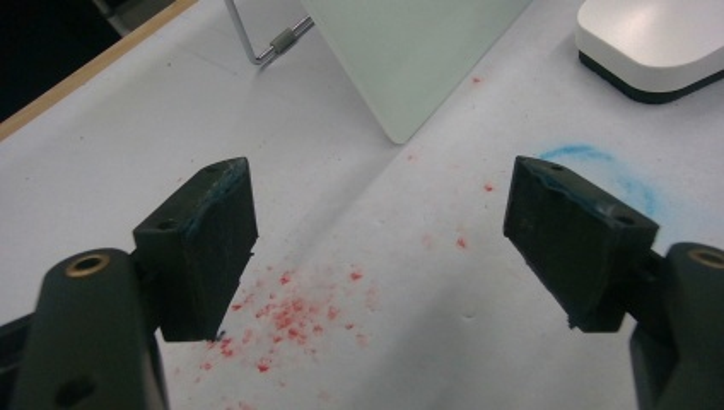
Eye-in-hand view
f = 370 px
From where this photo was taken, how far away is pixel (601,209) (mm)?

77 millimetres.

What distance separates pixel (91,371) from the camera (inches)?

Its depth is about 2.0 inches.

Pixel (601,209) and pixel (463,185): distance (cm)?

~9.2 centimetres

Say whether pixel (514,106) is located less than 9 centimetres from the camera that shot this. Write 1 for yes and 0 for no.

0

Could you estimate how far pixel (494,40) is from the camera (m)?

About 0.213 metres from the camera.

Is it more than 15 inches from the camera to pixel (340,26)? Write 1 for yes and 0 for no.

0

